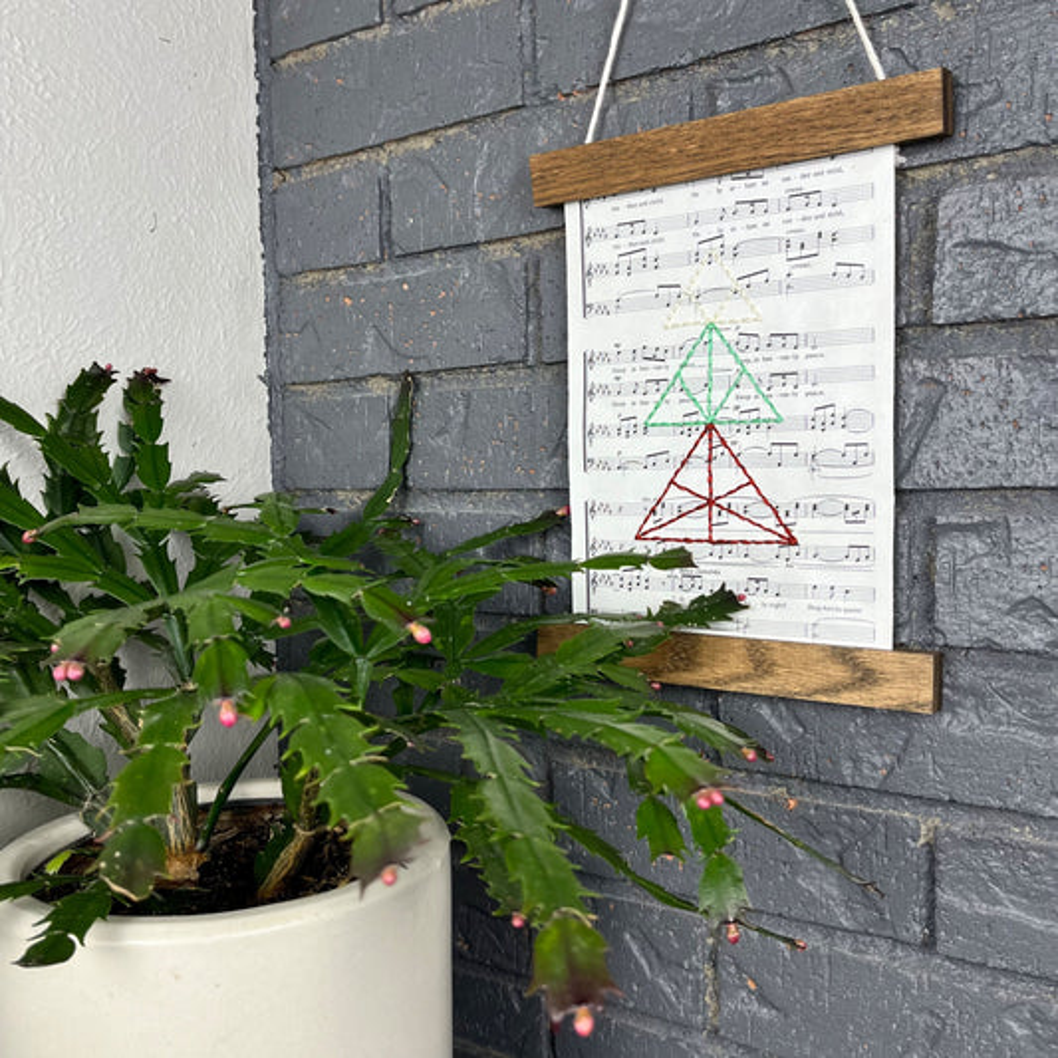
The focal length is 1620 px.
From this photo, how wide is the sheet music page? 16.7 cm.
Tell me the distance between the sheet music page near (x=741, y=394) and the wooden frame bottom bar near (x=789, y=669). 14.5 cm.
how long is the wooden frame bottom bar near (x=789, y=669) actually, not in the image 20.6 cm.
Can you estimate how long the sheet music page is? 23.9 cm.
